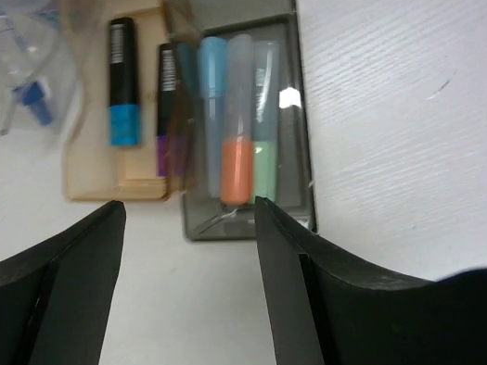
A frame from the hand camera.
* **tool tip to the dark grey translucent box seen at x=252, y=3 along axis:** 15 cm.
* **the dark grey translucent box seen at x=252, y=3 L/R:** Right.
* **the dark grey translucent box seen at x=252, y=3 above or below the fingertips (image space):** Above.
